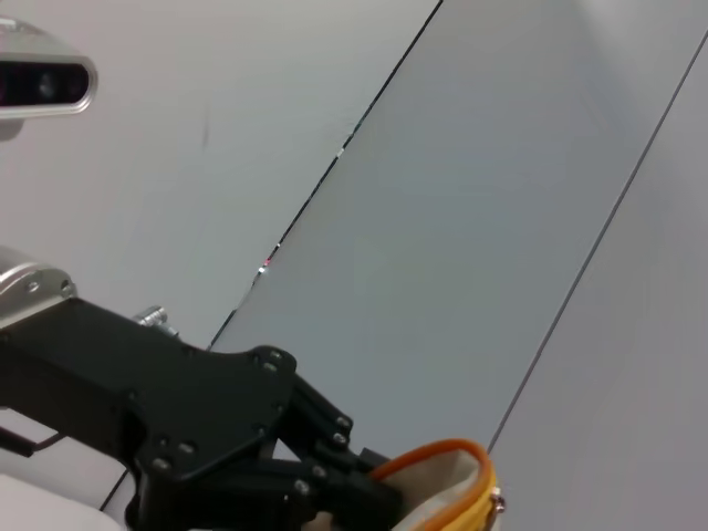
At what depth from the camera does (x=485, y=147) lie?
77.5cm

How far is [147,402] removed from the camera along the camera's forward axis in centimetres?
20.7

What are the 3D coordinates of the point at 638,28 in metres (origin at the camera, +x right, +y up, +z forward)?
(0.306, 0.264, 0.747)

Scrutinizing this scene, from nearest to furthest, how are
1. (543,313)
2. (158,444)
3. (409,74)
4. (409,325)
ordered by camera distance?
(158,444)
(543,313)
(409,325)
(409,74)

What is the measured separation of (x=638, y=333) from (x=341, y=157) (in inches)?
19.21

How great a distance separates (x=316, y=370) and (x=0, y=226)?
34.4 centimetres

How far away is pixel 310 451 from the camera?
0.738 feet

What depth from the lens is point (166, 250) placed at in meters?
0.776

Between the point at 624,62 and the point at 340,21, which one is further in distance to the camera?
the point at 340,21

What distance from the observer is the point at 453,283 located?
688 millimetres

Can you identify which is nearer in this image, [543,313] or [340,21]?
[543,313]

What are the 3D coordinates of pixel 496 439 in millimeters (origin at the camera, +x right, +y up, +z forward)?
(114, -146, 570)

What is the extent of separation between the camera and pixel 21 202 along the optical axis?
664 millimetres

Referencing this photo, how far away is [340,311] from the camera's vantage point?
2.473 ft

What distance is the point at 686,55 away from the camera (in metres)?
0.690

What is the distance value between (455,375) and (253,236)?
348 mm

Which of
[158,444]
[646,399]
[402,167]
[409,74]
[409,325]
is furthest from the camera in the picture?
[409,74]

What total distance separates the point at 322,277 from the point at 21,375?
1.910ft

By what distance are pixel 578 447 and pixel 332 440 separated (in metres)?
0.365

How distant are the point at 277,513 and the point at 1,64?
0.561ft

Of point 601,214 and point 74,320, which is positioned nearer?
point 74,320

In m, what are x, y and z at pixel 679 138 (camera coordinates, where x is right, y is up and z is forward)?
(0.300, 0.121, 0.638)

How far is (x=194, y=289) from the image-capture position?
31.89 inches
